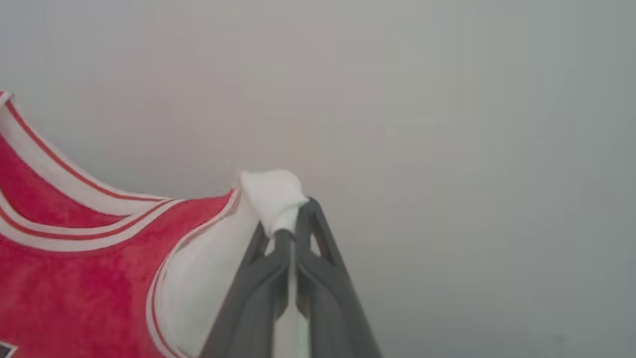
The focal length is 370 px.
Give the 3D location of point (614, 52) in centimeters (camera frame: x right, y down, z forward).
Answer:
(20.0, -8.6, 25.6)

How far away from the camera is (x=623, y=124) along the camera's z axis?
0.908 feet

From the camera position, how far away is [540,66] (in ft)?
0.871

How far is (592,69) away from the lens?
0.856 feet

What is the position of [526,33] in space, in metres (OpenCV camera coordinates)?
(0.144, -0.100, 0.258)

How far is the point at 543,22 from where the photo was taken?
25.4cm

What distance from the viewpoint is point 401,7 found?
0.884ft

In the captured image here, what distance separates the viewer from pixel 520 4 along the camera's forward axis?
0.253 meters

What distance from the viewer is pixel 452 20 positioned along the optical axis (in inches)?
10.51

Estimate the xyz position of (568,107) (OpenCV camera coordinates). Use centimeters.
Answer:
(18.0, -5.2, 27.6)

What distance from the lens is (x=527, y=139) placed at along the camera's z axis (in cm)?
29.8

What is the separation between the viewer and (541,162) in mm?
306

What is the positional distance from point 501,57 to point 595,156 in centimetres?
10.7
